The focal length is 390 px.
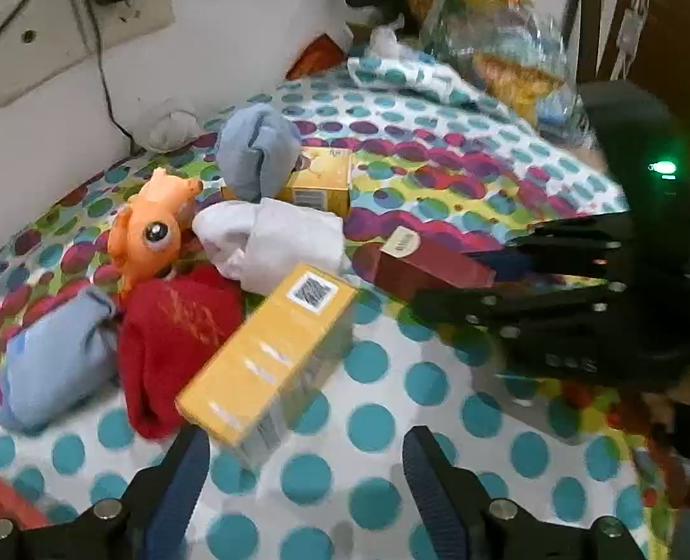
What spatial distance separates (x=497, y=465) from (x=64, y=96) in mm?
400

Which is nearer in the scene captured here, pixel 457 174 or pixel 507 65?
pixel 457 174

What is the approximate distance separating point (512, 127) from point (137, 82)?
37.9cm

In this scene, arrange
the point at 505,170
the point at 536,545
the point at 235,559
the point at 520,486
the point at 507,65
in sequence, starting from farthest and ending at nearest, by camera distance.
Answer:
the point at 507,65, the point at 505,170, the point at 520,486, the point at 235,559, the point at 536,545

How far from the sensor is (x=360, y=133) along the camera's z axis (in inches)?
13.70

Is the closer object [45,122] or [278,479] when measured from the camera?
[278,479]

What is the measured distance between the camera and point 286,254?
0.196 m

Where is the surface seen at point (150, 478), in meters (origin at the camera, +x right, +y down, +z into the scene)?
(-0.046, 0.047, 0.077)

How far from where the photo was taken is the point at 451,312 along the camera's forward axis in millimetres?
192

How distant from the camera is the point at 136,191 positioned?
0.292 metres

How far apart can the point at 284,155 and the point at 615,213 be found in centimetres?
20.1

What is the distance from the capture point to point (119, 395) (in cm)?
18.2

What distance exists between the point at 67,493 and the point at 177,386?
9.7 cm

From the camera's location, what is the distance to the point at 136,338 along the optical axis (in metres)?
0.146

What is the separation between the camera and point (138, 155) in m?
0.324

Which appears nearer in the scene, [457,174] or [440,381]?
[440,381]

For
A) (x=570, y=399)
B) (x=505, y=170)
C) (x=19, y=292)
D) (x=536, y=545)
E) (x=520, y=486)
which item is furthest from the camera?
(x=505, y=170)

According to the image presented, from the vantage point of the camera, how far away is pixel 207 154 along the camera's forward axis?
32.4cm

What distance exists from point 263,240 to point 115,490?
14.9cm

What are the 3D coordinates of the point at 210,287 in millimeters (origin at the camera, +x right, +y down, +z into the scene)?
(-71, 3, 199)

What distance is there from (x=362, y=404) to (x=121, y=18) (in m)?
0.344

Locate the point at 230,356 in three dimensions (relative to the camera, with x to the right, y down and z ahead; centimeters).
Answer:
(-4.5, 3.0, 14.5)

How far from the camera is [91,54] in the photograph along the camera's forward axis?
0.765 feet
